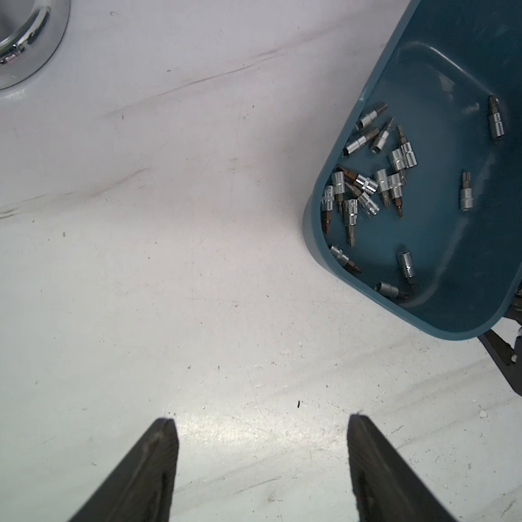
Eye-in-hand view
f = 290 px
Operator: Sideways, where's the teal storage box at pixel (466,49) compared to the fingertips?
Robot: Right 8 in.
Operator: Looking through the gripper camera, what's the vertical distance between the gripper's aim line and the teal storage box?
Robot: Up 5 in.
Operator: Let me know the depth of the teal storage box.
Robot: 11 in.
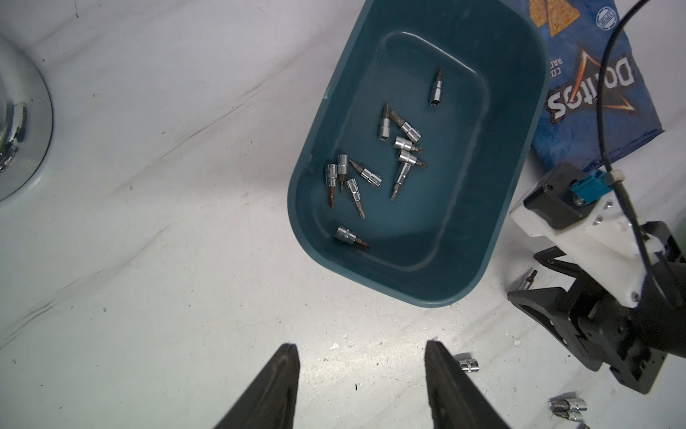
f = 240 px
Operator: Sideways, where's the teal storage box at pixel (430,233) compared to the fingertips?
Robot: Right 3 in.
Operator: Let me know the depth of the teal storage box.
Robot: 10 in.
